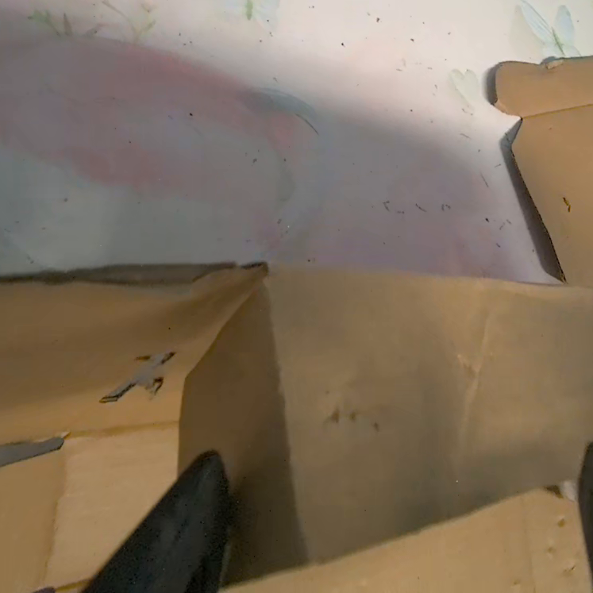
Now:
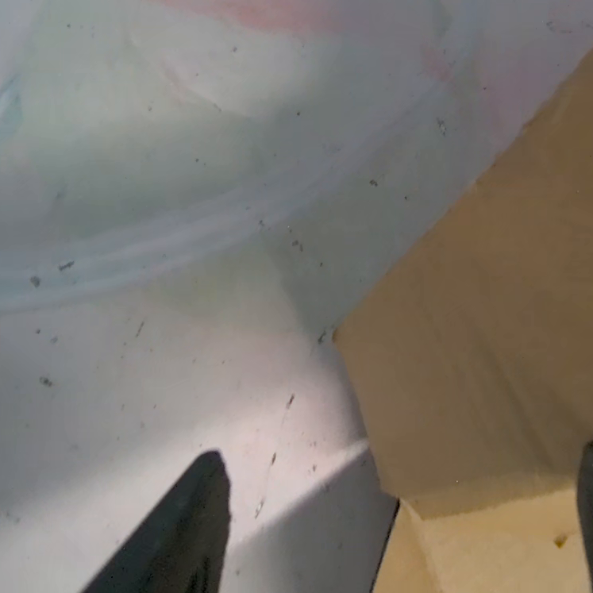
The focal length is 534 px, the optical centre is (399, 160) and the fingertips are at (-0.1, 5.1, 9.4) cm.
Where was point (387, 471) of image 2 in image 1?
out of view
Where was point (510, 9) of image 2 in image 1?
[353, 185]
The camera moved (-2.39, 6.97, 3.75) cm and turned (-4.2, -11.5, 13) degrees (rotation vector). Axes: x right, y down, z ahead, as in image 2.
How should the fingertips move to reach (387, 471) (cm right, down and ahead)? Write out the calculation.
Same point in image 1: out of view, so can't triangulate
Depth ≈ 17.4 cm
Right of the camera ≈ -0.4 cm
Down from the camera ≈ 9.4 cm
Offset = (right, down, depth) - fingertips = (-0.4, 9.4, 17.4) - (-0.1, 5.1, 9.4) = (-0.3, 4.3, 8.0) cm
Would closing now pinch that exact spot? no
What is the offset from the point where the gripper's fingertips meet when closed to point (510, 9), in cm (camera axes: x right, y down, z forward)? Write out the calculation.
Same point in image 1: (353, 185)
Lens distortion: small, but non-square pixels can throw off triangulation
Depth ≈ 31.0 cm
Right of the camera ≈ 6.5 cm
Down from the camera ≈ -8.2 cm
Offset = (right, down, depth) - fingertips = (6.5, -8.2, 31.0) - (-0.1, 5.1, 9.4) = (6.6, -13.3, 21.6) cm
Would closing now pinch that exact spot? no
